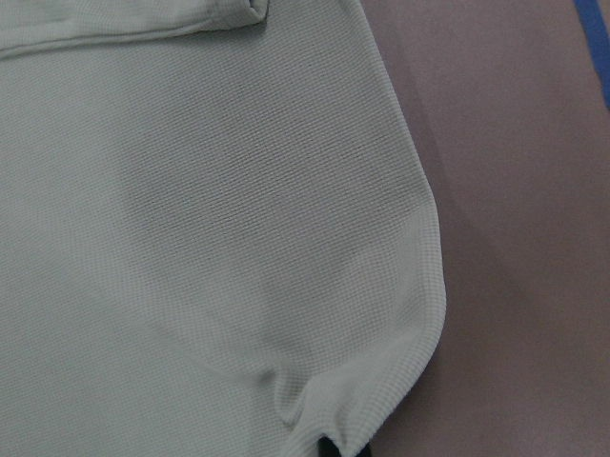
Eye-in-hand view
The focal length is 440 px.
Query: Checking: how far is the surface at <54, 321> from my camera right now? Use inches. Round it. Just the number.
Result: 10
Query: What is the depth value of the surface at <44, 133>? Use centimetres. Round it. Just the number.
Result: 26
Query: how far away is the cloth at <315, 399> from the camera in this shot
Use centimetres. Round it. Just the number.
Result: 20
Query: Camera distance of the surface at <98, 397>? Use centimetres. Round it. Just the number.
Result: 25
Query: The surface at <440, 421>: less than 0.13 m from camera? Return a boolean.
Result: False
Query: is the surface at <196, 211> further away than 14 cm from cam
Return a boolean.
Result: True
